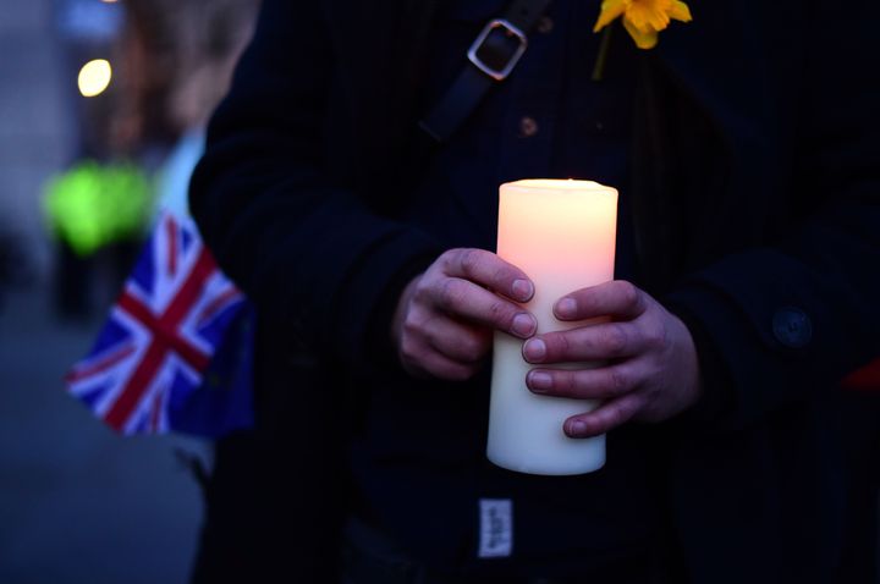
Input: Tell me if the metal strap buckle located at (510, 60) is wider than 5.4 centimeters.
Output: no
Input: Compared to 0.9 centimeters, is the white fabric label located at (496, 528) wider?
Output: yes
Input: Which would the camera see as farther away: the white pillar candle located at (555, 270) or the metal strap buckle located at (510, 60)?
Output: metal strap buckle
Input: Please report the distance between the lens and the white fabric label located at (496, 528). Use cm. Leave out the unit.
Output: 114.6
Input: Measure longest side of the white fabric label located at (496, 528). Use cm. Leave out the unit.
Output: 4.2
